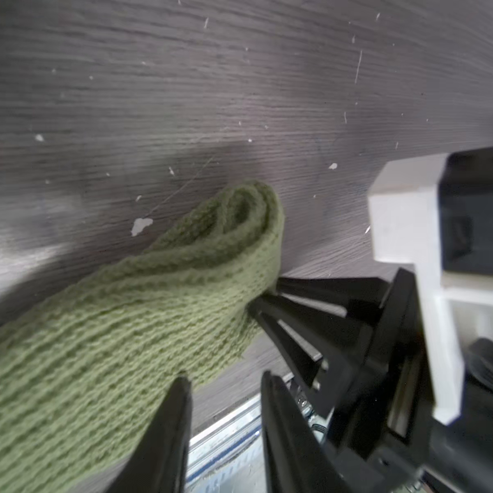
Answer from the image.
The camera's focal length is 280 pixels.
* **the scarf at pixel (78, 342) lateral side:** Left.
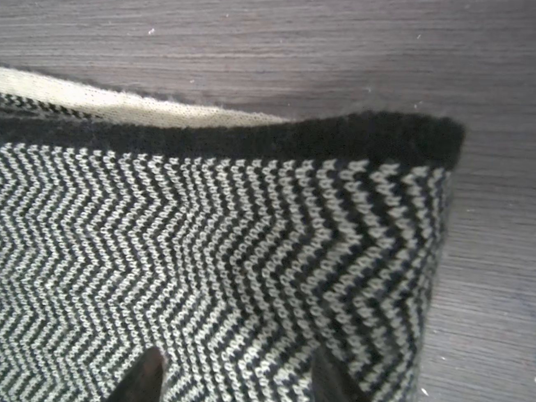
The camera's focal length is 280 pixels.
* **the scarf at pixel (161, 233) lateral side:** Left.
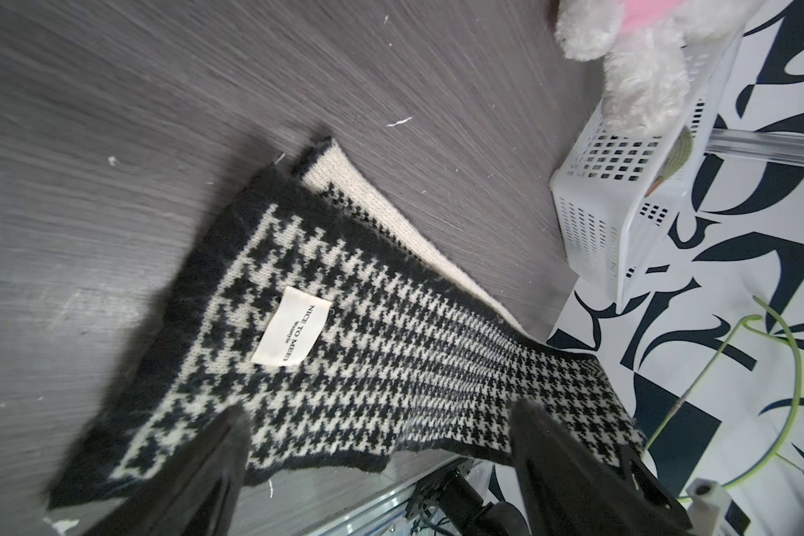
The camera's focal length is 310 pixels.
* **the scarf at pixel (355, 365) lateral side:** Left.
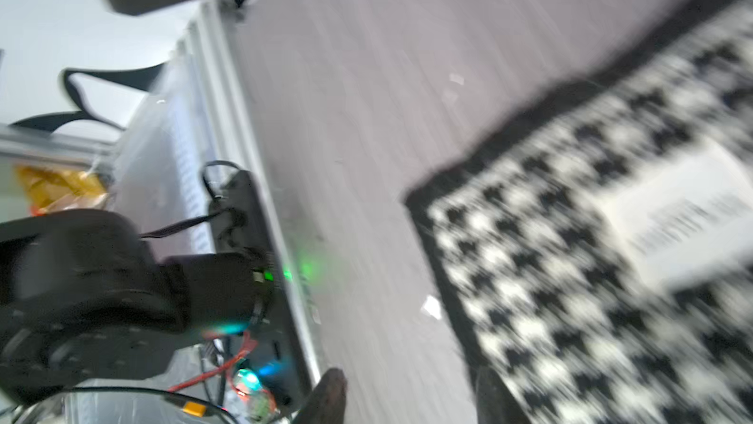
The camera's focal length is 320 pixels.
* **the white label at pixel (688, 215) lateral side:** Right.
